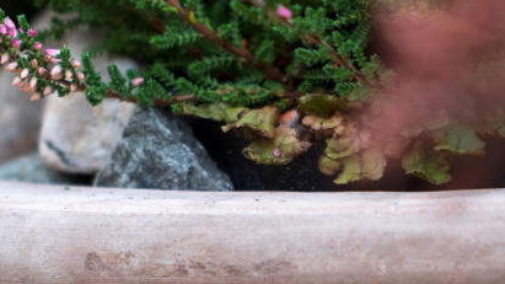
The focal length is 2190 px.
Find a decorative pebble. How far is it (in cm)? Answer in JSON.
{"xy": [161, 157], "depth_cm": 67.3}
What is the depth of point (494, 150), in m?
0.663
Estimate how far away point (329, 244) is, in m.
0.607
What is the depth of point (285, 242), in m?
0.610
